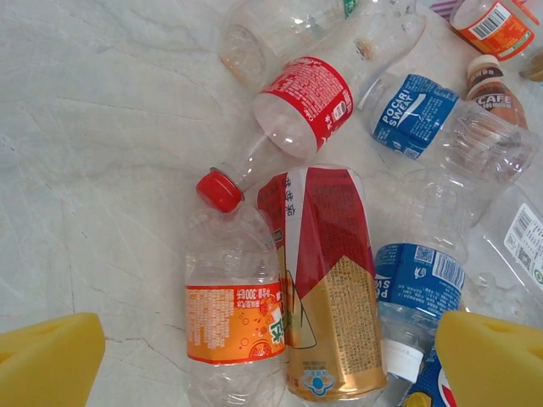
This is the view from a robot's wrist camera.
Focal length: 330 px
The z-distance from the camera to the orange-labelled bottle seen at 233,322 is 7.1in.
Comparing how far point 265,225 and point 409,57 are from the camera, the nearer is point 265,225.
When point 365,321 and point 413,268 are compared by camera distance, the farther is point 413,268.
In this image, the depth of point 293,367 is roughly 7.8in.
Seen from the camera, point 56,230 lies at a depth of 8.2in.
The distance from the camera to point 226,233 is 7.5in.
